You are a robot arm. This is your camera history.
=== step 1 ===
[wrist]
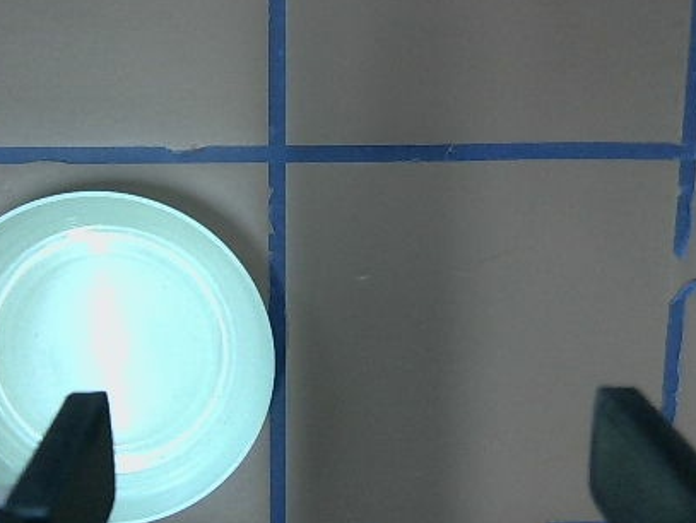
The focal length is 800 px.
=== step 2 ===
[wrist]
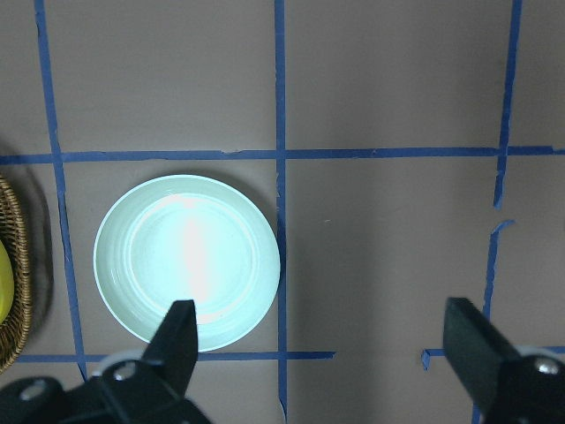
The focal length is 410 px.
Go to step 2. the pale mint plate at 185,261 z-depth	45.8cm
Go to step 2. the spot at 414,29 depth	41.9cm
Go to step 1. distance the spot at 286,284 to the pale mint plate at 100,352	11.7cm
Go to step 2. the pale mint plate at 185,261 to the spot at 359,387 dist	25.7cm
